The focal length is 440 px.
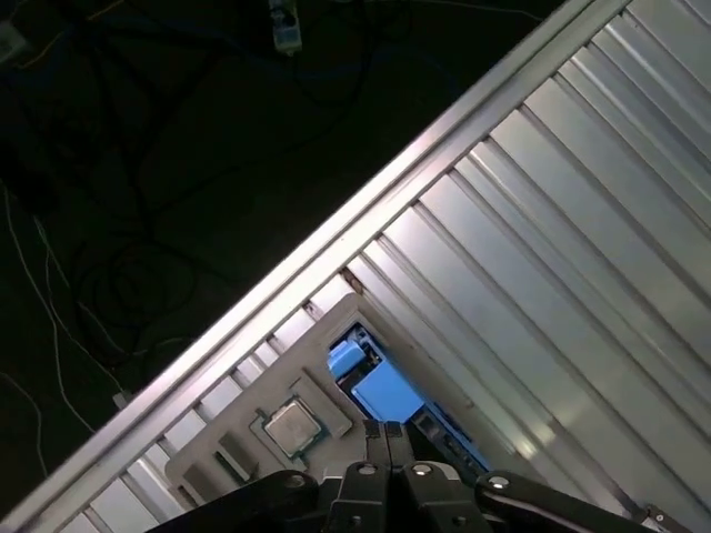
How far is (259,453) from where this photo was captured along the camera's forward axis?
333 mm

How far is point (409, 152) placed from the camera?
1.166 ft

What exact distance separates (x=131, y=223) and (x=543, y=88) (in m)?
1.127

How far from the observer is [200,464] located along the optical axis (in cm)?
33.6

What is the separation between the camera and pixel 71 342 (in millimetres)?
1188

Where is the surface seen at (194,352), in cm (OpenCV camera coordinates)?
(-12.8, 6.4, 34.8)

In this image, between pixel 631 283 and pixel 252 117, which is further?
pixel 252 117

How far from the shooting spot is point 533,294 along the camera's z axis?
352mm

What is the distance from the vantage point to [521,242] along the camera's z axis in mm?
354

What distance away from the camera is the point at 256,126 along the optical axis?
119.6 centimetres

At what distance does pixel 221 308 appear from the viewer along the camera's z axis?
3.879ft

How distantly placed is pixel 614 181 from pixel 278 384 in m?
0.316

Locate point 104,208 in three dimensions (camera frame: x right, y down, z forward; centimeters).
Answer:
(-68.3, -17.5, 118.8)

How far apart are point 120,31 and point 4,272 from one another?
2.453ft

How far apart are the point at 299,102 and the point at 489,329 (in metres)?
1.025

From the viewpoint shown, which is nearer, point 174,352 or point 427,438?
point 427,438

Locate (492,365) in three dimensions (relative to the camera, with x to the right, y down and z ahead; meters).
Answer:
(0.109, 0.075, 0.349)

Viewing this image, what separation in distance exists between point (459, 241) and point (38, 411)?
1326 millimetres

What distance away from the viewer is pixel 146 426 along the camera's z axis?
34.7 cm

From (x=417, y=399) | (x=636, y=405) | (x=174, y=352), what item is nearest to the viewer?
(x=417, y=399)

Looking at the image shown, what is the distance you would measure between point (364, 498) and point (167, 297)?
3.950ft

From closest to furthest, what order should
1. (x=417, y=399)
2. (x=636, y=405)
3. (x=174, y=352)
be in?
(x=417, y=399) < (x=636, y=405) < (x=174, y=352)
